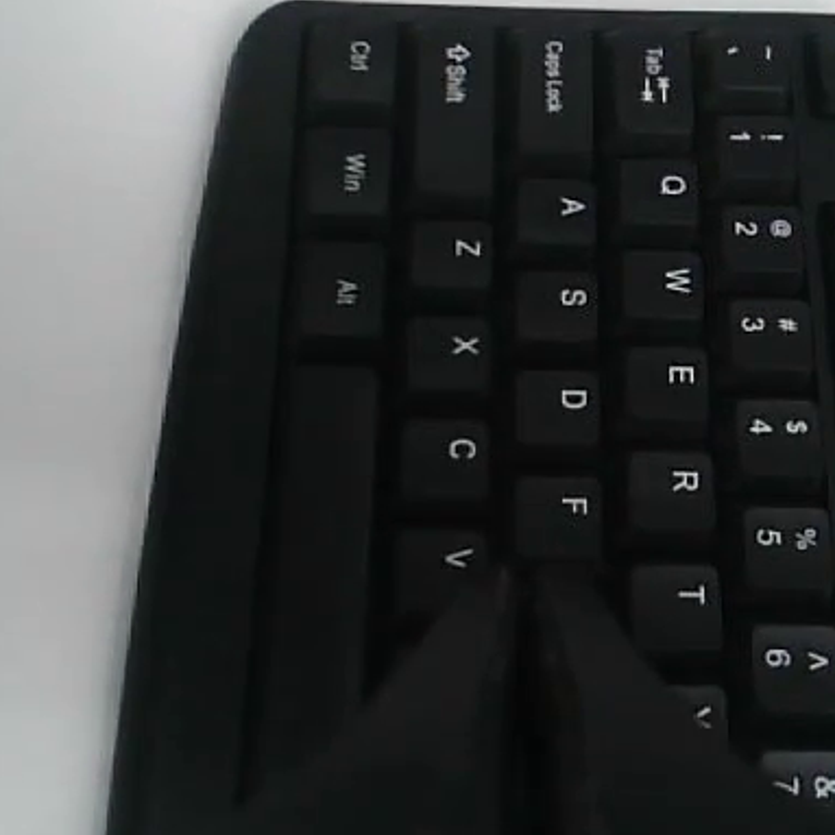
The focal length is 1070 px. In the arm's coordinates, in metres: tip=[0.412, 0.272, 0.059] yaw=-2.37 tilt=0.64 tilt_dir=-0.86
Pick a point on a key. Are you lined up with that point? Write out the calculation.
Key: pixel (454, 57)
Going straight down, the gripper lands at: (489, 702)
Gap right in the picture ≈ -0.010 m
Gap up in the picture ≈ 0.119 m
Picture right, in the arm's axes = (cos(yaw), sin(yaw)) = (cos(-2.37), sin(-2.37)) = (-0.717, -0.697)
Picture up, in the arm's axes = (-sin(yaw), cos(yaw)) = (0.697, -0.717)
Move = gap right × picture right + gap up × picture up = -0.010 × (-0.717, -0.697) + 0.119 × (0.697, -0.717) = (0.090, -0.078) m
New position = tip + move = (0.412, 0.272) + (0.090, -0.078) = (0.502, 0.194) m
Distance to move = √(0.090² + (-0.078)²) = 0.119 m
Lined up (within 0.02 m)? 0.119 ≥ 0.02, so no
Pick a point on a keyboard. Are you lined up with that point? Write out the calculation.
Keyboard: pixel (604, 282)
Going straight down, the gripper lands at: (489, 702)
Gap right in the picture ≈ 0.019 m
Gap up in the picture ≈ 0.074 m
Picture right, in the arm's axes = (cos(yaw), sin(yaw)) = (cos(-2.37), sin(-2.37)) = (-0.717, -0.697)
Picture up, in the arm's axes = (-sin(yaw), cos(yaw)) = (0.697, -0.717)
Move = gap right × picture right + gap up × picture up = 0.019 × (-0.717, -0.697) + 0.074 × (0.697, -0.717) = (0.038, -0.066) m
New position = tip + move = (0.412, 0.272) + (0.038, -0.066) = (0.450, 0.206) m
Distance to move = √(0.038² + (-0.066)²) = 0.076 m
Lined up (within 0.02 m)? 0.076 ≥ 0.02, so no
